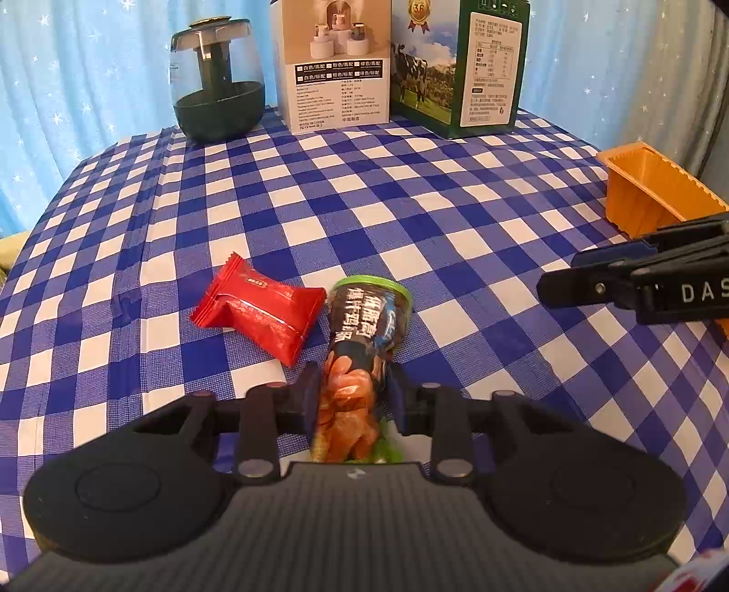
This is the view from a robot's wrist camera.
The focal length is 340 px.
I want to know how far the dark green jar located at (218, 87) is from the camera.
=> 35.7 centimetres
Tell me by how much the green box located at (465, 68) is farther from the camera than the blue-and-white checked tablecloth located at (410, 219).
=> 5.7 centimetres
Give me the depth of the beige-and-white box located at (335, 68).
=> 34.7 centimetres
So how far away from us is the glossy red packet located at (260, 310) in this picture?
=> 17.0 centimetres
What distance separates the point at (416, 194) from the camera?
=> 28.6 centimetres
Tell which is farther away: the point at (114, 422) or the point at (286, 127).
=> The point at (286, 127)
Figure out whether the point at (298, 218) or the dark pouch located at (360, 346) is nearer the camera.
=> The dark pouch located at (360, 346)
